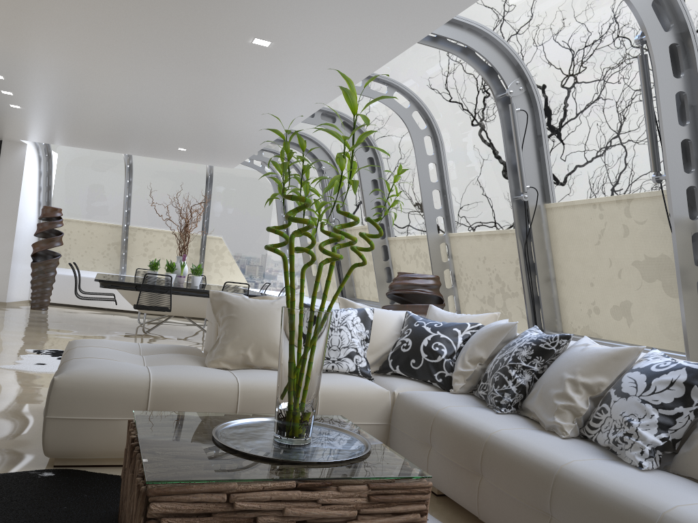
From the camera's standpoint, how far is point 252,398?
10.7ft

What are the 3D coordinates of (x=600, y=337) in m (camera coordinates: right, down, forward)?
(2.01, 0.61, 4.83)

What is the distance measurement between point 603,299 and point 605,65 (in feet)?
5.77

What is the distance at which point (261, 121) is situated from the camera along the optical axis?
735cm

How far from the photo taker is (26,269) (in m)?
11.4

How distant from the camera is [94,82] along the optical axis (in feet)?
21.2

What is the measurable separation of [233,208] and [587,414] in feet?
34.0

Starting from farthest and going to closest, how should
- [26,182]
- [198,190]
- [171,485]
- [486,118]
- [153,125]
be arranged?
1. [198,190]
2. [26,182]
3. [153,125]
4. [486,118]
5. [171,485]

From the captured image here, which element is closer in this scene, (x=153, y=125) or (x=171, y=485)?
(x=171, y=485)

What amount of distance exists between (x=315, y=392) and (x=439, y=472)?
1048 mm

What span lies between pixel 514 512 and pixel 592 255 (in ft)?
9.19

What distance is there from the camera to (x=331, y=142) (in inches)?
353

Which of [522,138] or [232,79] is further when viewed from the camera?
[232,79]

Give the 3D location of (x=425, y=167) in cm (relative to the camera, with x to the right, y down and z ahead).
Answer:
(84, -103, 659)

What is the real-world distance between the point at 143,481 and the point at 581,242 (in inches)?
156

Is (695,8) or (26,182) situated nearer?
(695,8)

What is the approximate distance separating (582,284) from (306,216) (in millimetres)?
7005

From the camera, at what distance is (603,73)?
14.5 ft

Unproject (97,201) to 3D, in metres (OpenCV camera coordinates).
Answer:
(-4.99, -1.20, 12.02)

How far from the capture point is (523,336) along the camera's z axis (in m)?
3.35

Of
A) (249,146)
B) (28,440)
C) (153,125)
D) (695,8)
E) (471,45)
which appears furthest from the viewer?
(249,146)

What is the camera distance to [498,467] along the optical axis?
2602 millimetres

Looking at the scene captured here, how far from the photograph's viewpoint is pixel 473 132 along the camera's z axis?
19.8 feet
